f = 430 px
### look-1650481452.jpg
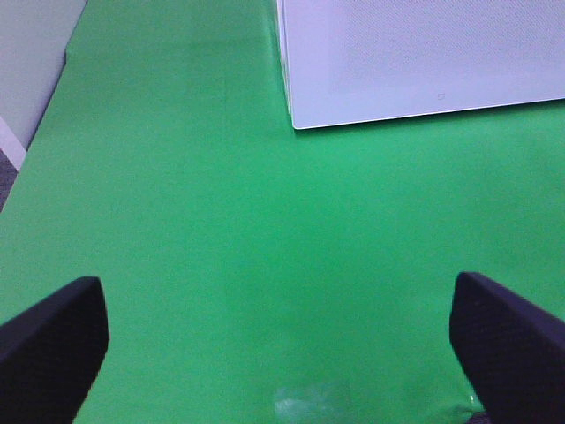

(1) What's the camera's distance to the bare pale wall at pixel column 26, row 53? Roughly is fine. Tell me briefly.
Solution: Roughly 60 cm from the viewpoint.
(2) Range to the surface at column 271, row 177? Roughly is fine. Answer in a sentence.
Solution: The depth is 51 cm.
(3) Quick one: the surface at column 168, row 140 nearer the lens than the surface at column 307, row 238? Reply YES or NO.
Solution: NO
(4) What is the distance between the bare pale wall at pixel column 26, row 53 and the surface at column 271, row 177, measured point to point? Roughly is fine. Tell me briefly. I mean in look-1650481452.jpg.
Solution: Around 39 cm.
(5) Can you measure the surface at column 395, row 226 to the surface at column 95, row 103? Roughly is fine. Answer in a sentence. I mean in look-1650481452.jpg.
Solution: It comes to 45 cm.
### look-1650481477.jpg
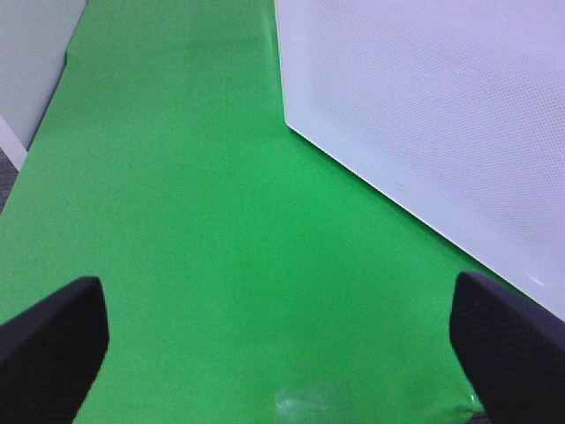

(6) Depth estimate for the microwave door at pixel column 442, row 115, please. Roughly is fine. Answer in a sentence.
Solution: The microwave door at pixel column 442, row 115 sits about 34 cm away.
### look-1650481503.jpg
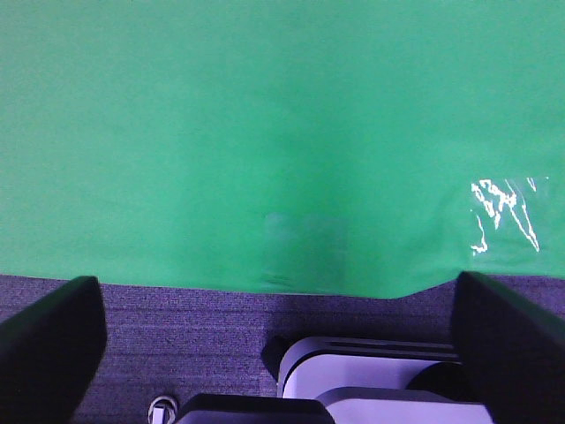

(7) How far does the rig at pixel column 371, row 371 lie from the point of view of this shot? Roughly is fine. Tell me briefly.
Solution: Roughly 69 cm.
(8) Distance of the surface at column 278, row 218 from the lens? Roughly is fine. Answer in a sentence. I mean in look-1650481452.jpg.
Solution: The surface at column 278, row 218 sits about 47 cm away.
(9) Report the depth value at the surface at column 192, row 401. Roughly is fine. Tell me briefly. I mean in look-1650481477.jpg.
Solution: 36 cm from the camera.
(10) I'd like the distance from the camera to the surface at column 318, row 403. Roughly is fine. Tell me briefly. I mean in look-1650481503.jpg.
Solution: Depth: 29 cm.
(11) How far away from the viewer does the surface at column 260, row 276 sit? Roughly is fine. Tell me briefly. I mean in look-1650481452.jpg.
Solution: Approximately 42 cm.
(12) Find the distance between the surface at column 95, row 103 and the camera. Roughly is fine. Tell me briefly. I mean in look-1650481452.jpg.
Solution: Roughly 62 cm from the viewpoint.
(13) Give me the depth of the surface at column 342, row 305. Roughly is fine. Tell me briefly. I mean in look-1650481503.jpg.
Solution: Depth: 106 cm.
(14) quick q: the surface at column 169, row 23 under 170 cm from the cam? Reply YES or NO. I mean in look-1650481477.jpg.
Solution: YES
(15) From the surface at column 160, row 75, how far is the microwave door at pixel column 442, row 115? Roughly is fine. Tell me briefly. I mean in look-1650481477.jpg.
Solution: Somewhere around 46 cm.
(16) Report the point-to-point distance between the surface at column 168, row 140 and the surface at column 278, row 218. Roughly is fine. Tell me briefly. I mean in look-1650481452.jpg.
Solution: About 20 cm apart.
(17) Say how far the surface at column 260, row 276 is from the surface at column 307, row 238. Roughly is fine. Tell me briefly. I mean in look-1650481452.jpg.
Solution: approx 6 cm
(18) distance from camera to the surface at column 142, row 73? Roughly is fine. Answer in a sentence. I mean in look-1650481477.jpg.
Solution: It's 66 cm away.
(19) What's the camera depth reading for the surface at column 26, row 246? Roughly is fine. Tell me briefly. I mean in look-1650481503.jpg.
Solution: Looks like 31 cm.
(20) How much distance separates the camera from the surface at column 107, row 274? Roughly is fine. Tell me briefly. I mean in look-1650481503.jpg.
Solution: 31 cm from the camera.
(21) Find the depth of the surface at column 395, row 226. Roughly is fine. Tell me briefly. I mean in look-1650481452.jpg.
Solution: Around 45 cm.
